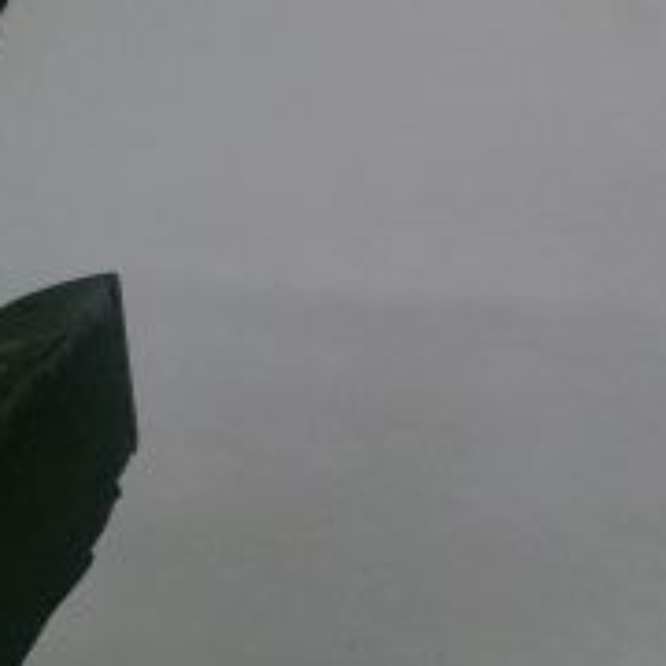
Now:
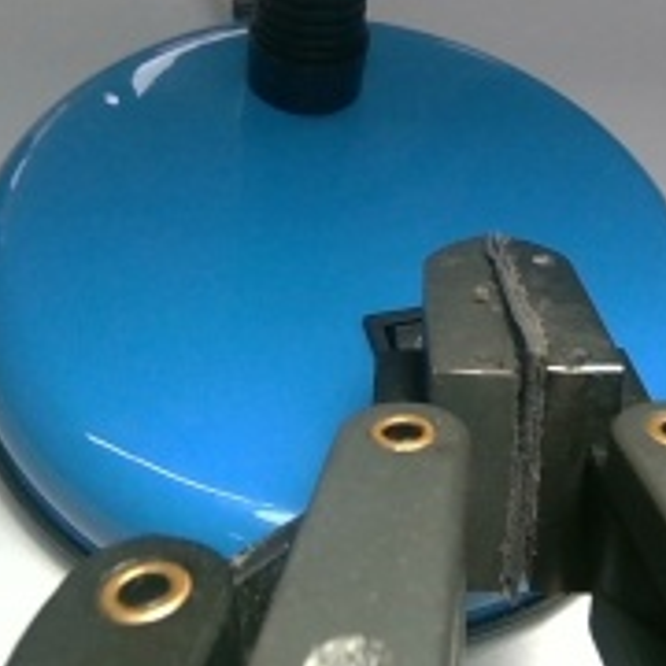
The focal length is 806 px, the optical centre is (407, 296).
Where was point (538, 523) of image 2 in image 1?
out of view
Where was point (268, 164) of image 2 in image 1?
out of view
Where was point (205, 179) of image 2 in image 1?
out of view
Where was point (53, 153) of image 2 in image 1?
out of view
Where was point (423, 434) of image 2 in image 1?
out of view
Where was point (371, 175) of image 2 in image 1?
out of view
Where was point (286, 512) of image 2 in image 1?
out of view
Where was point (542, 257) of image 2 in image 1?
out of view
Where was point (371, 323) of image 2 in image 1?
out of view
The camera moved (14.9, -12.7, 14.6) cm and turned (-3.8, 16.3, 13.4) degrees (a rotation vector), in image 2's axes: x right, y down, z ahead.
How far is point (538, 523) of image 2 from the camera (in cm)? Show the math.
In image 1: out of view, so can't triangulate
Depth by eye ≈ 8.2 cm
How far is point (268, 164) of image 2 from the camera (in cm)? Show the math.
In image 1: out of view, so can't triangulate
Depth by eye ≈ 15.2 cm
